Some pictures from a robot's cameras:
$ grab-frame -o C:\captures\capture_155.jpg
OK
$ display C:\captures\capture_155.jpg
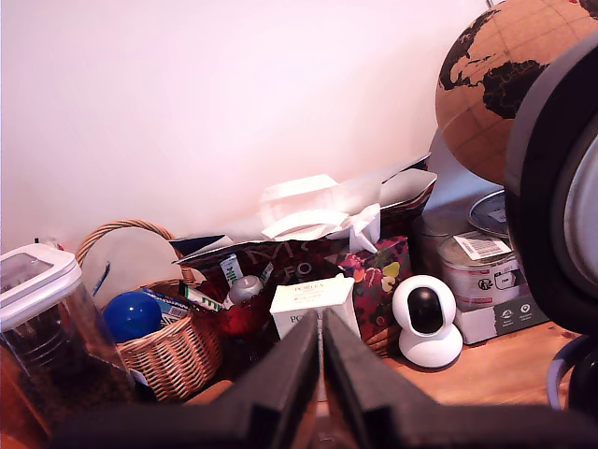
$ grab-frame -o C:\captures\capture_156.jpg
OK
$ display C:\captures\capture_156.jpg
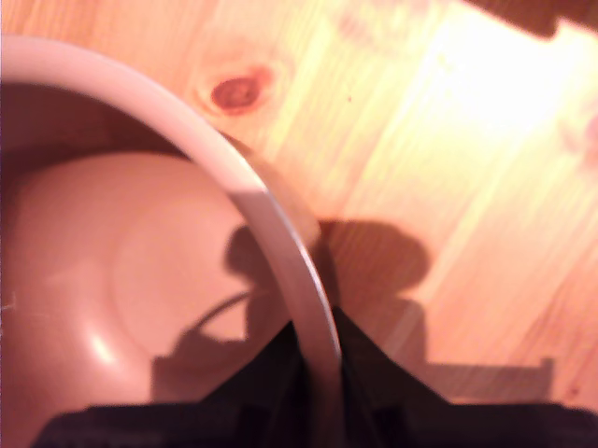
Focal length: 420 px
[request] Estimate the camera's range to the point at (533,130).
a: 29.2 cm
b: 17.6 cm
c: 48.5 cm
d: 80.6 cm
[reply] b
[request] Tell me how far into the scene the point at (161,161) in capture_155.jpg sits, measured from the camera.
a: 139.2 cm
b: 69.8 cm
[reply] b
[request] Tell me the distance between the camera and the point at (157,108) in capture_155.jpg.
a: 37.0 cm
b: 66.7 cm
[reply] b
